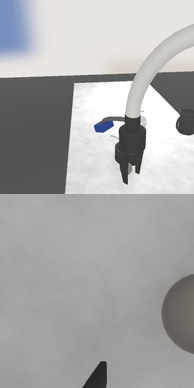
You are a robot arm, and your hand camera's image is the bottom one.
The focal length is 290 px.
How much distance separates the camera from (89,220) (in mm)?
159

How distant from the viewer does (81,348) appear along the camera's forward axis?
0.185 meters

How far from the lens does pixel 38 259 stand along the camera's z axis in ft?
0.556

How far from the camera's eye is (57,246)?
166 mm

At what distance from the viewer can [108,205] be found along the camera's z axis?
0.509ft

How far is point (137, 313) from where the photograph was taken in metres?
0.174

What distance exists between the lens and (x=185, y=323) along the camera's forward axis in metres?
0.131

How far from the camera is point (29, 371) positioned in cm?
19.4
